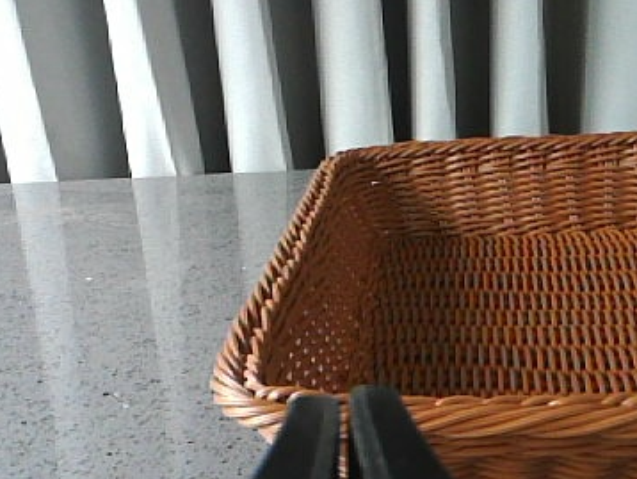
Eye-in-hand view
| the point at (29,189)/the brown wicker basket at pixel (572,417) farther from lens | point at (29,189) |
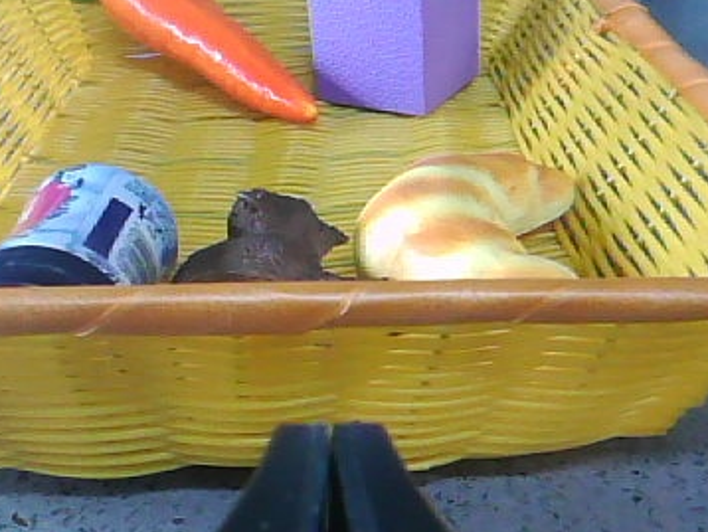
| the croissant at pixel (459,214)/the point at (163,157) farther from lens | point at (163,157) |
